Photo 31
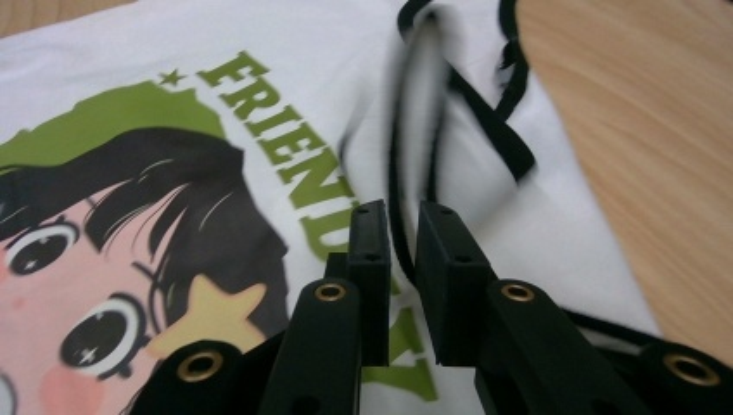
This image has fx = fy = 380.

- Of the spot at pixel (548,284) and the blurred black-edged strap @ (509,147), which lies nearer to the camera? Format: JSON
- {"value": "spot at pixel (548,284)"}
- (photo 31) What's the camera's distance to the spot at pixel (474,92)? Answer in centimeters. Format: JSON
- {"value_cm": 17.8}
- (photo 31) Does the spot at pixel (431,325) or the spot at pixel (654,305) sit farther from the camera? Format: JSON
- {"value": "spot at pixel (654,305)"}
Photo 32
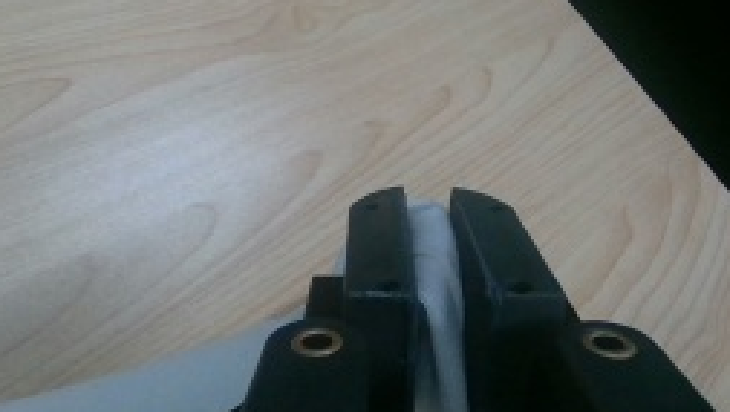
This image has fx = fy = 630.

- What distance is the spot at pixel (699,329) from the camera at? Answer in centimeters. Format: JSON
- {"value_cm": 29.4}
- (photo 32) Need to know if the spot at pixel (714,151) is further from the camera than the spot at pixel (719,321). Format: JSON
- {"value": true}
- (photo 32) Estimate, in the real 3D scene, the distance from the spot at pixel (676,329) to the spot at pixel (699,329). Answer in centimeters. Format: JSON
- {"value_cm": 1.6}
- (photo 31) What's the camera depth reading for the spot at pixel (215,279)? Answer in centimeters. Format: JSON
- {"value_cm": 12.9}
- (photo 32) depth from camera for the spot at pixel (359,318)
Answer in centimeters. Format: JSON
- {"value_cm": 8.0}
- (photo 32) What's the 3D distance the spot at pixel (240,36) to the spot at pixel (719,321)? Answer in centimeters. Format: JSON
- {"value_cm": 26.1}
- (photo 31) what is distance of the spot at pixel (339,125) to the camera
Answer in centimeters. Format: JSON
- {"value_cm": 16.7}
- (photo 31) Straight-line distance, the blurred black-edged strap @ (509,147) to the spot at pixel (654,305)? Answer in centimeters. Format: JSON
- {"value_cm": 7.7}
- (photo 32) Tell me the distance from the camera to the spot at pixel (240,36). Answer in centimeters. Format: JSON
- {"value_cm": 25.4}
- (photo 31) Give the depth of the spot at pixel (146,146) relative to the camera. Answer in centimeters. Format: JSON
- {"value_cm": 16.0}
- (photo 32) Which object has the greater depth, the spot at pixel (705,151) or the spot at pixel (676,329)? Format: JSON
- {"value": "spot at pixel (705,151)"}
